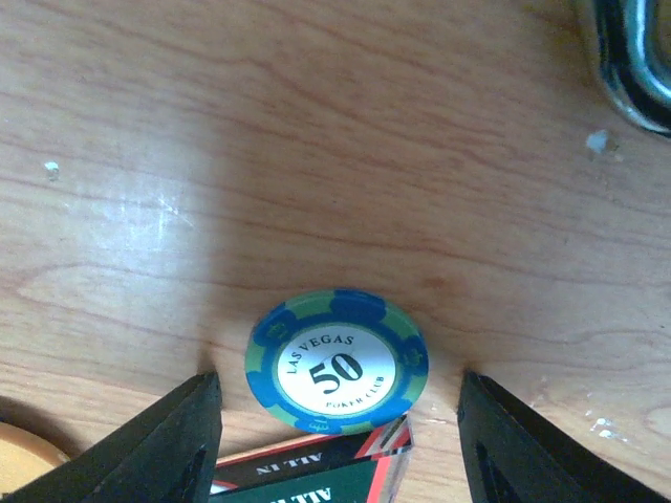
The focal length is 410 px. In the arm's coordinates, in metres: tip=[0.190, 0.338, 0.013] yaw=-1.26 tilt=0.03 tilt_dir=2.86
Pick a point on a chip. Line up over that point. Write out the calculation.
Chip: at (337, 361)
Spot straight below the gripper: (340, 396)
Offset right in the picture ≈ 0.000 m
Offset up in the picture ≈ 0.013 m
Picture right, in the arm's axes = (cos(yaw), sin(yaw)) = (cos(-1.26), sin(-1.26)) = (0.306, -0.952)
Picture up, in the arm's axes = (-sin(yaw), cos(yaw)) = (0.952, 0.306)
Move = offset right * picture right + offset up * picture up = 0.000 * (0.306, -0.952) + 0.013 * (0.952, 0.306) = (0.012, 0.004) m
Goal = tip + move = (0.190, 0.338) + (0.012, 0.004) = (0.202, 0.342) m
Distance to move = sqrt(0.012^2 + 0.004^2) = 0.013 m
Lined up before moving (within 0.02 m)? 0.013 < 0.02, so yes
